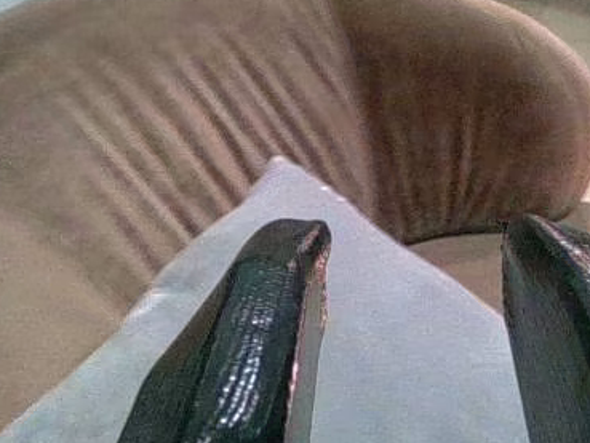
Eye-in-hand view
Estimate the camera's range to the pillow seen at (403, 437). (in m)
0.311 m or so.
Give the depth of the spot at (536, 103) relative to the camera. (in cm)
Maybe 74.7 cm.
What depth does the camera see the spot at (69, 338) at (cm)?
The camera is 39.5 cm from the spot at (69, 338).
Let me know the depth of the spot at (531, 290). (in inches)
That's 3.4 in.
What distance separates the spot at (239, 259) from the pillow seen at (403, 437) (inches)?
It's about 10.0 in.
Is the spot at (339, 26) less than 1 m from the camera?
yes
